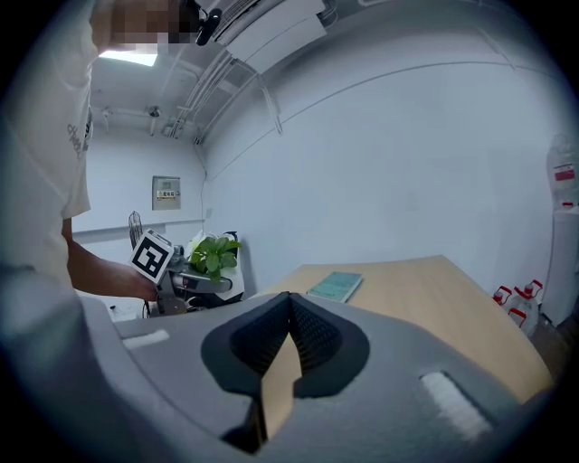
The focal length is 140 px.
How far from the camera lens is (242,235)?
1.609 metres

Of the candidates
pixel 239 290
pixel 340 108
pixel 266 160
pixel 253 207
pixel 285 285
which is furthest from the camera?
pixel 253 207

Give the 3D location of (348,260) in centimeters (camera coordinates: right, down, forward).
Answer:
(41.5, 23.7, 93.4)

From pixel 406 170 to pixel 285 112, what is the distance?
3.846 feet

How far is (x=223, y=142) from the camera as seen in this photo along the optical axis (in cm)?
170.4

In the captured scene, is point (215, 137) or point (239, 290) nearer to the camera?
point (239, 290)

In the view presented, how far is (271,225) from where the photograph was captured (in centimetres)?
132.4

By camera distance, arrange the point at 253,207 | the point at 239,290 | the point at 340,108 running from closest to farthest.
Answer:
the point at 239,290 < the point at 340,108 < the point at 253,207

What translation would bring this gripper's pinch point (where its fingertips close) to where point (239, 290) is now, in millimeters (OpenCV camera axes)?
(-100, 76, 151)

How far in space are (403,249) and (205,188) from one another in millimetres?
2662

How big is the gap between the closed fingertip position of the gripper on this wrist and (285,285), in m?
0.684

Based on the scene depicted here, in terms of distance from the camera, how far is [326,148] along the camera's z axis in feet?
3.099

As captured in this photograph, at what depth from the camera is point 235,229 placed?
5.520 feet

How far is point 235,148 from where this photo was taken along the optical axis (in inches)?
60.64

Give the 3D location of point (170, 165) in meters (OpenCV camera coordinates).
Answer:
(-1.897, -0.978, 1.636)

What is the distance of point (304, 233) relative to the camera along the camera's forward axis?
1128 mm

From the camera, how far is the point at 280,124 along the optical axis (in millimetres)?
1146

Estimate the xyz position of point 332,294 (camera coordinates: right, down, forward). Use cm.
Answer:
(16.2, 26.0, 49.5)

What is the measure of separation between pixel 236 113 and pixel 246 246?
1.830 m

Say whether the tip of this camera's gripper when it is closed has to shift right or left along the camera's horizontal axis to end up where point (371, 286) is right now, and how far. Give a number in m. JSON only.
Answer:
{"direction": "right", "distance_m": 0.359}

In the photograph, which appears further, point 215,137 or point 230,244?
point 215,137

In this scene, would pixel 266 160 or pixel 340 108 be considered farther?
pixel 266 160

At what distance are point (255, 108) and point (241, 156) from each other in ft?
2.076

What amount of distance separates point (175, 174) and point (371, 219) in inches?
103.84

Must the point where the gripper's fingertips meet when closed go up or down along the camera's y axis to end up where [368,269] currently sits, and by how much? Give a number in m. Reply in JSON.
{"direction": "down", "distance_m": 0.188}

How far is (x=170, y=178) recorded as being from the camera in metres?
1.647

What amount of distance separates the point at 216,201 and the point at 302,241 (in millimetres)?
1524
